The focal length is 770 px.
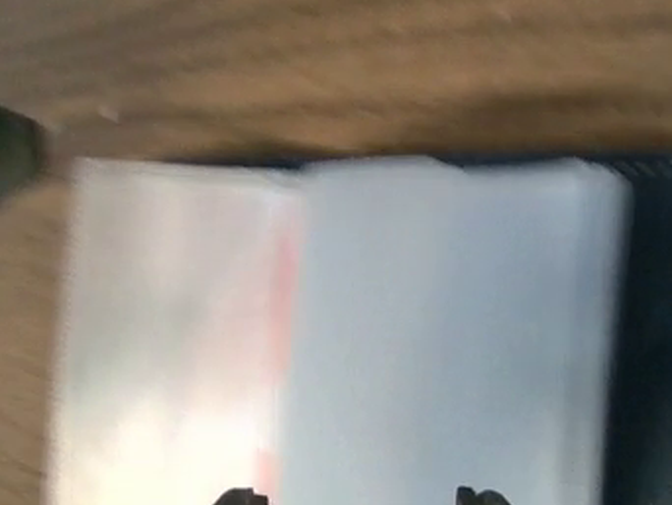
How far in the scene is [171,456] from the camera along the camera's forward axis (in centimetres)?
18.0

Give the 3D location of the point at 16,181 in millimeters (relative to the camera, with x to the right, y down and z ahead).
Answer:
(-76, -17, 184)

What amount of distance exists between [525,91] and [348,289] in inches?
2.05

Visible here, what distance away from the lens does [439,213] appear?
5.61 inches

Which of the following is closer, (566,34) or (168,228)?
(566,34)

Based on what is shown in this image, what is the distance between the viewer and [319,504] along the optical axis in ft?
0.479

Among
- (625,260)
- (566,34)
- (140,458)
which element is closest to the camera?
(625,260)

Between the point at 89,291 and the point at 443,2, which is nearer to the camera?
the point at 443,2

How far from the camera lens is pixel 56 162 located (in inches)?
10.17

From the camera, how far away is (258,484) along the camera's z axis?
0.171 m

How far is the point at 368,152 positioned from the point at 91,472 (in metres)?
0.100

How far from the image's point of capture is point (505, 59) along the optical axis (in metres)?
0.151

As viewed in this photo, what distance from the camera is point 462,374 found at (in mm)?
135

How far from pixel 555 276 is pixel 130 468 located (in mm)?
112

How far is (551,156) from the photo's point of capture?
144 mm

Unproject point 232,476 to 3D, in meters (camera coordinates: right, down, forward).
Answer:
(-0.023, 0.051, 0.174)

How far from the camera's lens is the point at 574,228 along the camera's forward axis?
0.124 meters

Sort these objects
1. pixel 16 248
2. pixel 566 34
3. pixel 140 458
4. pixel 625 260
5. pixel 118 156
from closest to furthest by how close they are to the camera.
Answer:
1. pixel 625 260
2. pixel 566 34
3. pixel 140 458
4. pixel 118 156
5. pixel 16 248

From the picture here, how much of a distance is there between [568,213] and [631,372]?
2.7cm

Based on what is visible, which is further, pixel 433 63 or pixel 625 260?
pixel 433 63

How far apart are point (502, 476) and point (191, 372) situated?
0.081 meters

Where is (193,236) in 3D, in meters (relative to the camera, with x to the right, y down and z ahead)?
(-0.034, -0.004, 0.183)

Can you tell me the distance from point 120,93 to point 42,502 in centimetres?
13.4
